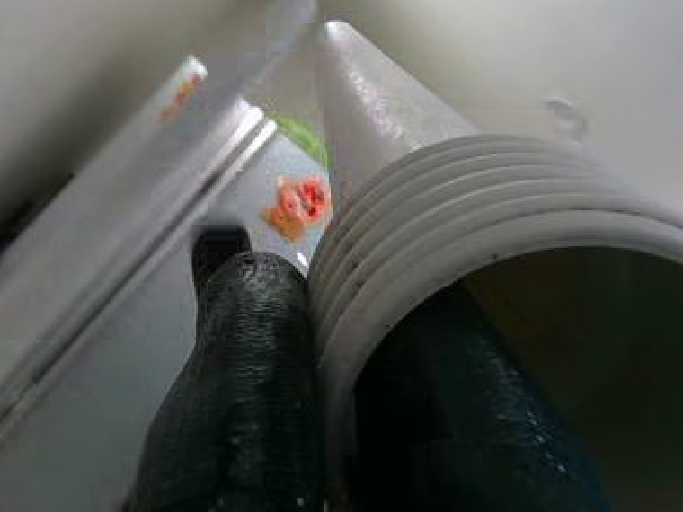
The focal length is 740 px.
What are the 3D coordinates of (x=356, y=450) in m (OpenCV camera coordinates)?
(0.001, 0.018, 0.070)

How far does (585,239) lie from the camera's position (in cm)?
6.6

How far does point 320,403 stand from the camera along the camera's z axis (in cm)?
6.8

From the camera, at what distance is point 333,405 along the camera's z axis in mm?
69

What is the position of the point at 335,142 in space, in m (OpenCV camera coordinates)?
(-0.001, -0.021, 0.133)

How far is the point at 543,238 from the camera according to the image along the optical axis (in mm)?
65

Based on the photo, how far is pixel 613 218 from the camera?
2.59 inches

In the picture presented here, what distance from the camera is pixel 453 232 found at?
2.63 inches

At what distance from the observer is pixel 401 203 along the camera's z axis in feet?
0.246

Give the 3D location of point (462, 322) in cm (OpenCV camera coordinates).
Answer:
(1.0, 0.6, 6.6)

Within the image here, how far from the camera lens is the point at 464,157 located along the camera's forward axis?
0.078 m

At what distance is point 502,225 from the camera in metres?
0.066
